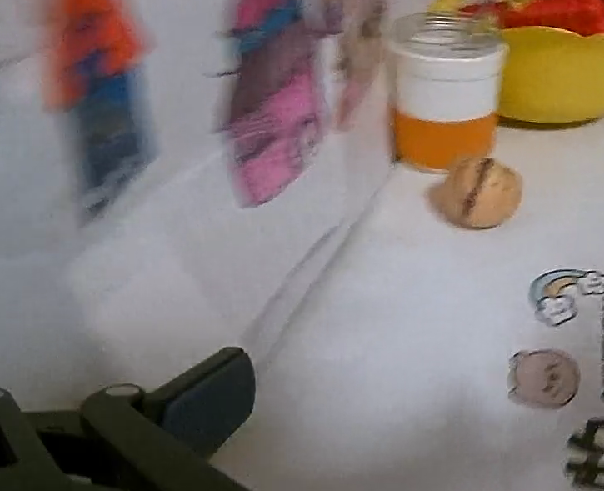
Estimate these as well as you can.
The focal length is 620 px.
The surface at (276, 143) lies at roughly 28.0 cm from the camera.
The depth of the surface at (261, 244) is 27.7 cm.
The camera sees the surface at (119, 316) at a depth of 20.2 cm.
